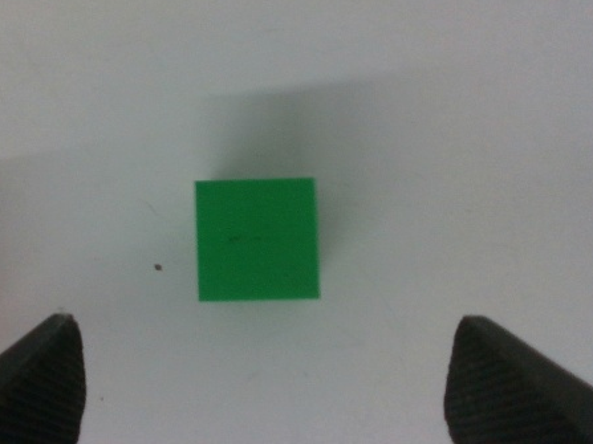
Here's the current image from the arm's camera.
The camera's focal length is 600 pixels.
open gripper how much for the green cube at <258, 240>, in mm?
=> 49
